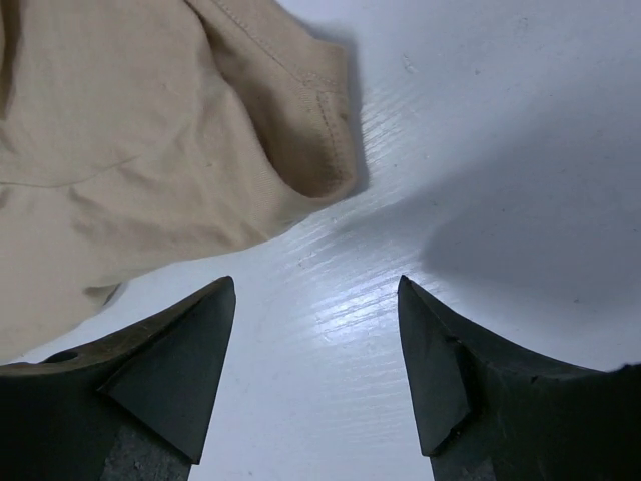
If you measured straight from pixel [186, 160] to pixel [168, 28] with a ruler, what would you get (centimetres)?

5.8 centimeters

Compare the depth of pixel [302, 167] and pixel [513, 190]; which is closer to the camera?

pixel [513, 190]

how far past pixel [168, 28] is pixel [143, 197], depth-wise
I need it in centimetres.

3.9 centimeters

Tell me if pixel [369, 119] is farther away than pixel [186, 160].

no

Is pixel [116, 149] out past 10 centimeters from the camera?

yes

